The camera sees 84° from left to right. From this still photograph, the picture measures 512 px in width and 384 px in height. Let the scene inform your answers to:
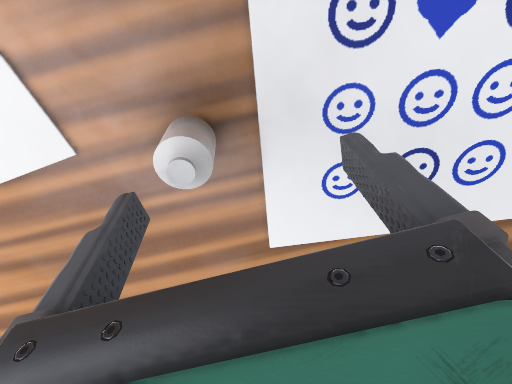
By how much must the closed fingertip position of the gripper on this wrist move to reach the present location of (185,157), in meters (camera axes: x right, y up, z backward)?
(-0.032, 0.013, -0.010)

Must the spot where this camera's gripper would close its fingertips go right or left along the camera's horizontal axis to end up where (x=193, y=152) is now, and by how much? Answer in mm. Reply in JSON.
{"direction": "left", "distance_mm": 28}

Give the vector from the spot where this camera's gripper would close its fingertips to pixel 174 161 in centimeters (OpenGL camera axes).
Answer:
(-3.7, 1.1, -0.7)

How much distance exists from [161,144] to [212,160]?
0.03 meters

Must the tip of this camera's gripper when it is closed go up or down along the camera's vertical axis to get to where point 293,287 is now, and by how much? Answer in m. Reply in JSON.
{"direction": "down", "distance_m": 0.027}

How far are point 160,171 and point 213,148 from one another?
37 millimetres

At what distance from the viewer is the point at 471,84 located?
7.74 inches

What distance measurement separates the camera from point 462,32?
7.03 inches

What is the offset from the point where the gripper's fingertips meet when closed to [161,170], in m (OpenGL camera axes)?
(-0.048, 0.006, -0.017)

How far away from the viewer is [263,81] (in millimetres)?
185

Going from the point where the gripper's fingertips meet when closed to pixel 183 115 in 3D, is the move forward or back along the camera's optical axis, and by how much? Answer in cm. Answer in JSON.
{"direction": "forward", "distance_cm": 4.3}

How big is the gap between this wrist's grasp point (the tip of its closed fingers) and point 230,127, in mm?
65

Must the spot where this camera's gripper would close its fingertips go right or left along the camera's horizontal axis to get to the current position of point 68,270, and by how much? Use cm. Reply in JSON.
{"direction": "left", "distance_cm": 6.1}

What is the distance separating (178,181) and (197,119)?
0.05 metres

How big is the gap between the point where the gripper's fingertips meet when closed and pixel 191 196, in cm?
9.0

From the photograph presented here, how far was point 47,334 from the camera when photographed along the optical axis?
65mm

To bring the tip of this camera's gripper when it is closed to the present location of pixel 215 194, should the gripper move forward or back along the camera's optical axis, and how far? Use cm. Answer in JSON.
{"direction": "forward", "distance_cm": 7.9}

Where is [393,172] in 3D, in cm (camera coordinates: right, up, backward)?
(5.1, 0.7, -10.5)

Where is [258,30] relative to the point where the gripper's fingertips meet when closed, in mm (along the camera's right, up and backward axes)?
(10, 90, -17)

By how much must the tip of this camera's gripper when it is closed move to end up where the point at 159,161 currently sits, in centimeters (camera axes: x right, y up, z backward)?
(-4.8, 1.1, -1.5)
